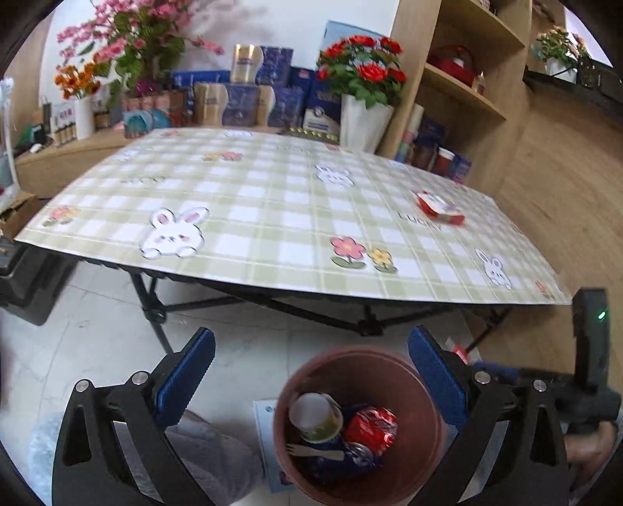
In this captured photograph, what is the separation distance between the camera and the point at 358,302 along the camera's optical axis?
8.83 inches

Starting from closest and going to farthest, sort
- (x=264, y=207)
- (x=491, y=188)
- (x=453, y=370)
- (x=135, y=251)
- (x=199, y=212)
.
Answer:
(x=453, y=370), (x=135, y=251), (x=199, y=212), (x=264, y=207), (x=491, y=188)

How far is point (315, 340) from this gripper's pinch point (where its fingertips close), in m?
0.64

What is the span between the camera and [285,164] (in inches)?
17.16

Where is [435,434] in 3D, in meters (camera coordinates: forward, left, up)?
(0.257, -0.193, -0.270)

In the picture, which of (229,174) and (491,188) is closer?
(229,174)

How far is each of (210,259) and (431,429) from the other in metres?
0.40

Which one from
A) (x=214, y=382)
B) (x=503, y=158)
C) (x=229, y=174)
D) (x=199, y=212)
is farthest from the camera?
(x=503, y=158)

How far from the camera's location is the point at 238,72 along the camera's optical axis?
64.3cm

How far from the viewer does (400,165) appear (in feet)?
2.14

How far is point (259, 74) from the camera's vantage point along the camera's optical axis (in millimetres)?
662

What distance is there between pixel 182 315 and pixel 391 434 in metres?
0.68

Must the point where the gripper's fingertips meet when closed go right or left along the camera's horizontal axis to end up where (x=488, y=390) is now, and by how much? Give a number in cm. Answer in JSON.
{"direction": "right", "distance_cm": 5.7}

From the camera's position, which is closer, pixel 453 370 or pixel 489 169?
pixel 453 370

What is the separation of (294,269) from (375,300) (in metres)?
0.08

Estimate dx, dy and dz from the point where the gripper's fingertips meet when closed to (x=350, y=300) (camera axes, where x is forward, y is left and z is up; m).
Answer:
(0.092, -0.039, -0.005)

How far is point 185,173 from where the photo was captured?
342mm

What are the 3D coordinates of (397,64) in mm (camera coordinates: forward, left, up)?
(538, -278, 618)

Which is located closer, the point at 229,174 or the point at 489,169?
the point at 229,174

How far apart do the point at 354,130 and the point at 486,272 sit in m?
0.58

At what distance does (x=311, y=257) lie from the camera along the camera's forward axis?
247 mm

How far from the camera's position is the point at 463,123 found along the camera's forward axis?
2.646 feet

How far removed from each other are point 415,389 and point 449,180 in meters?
0.69

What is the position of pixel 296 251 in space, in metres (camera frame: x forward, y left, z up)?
(0.251, 0.014, 0.008)

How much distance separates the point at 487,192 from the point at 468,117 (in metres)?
0.36

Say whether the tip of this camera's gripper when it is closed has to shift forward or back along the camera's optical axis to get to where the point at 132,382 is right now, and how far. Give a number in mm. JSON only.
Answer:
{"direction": "back", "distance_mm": 74}

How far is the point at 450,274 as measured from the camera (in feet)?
0.92
